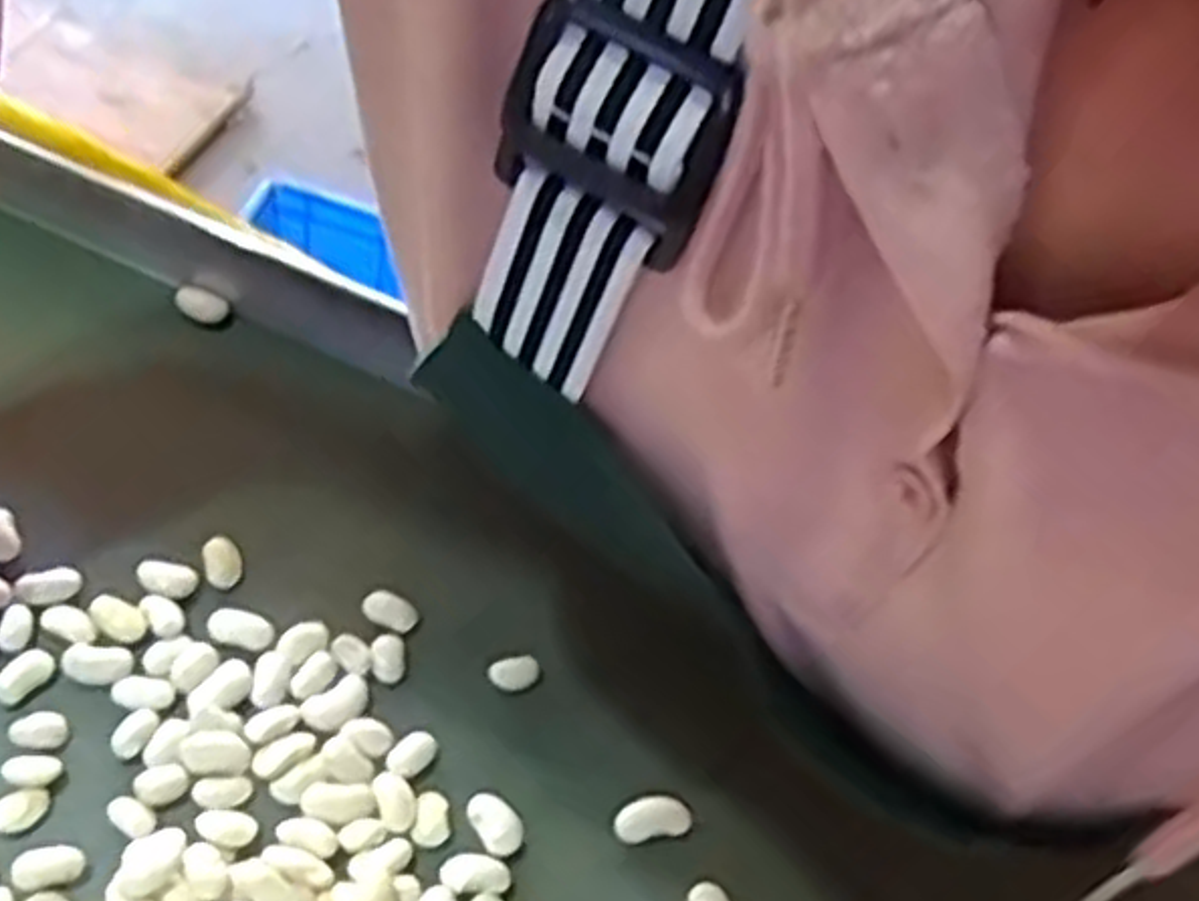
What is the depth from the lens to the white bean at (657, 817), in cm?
40.7
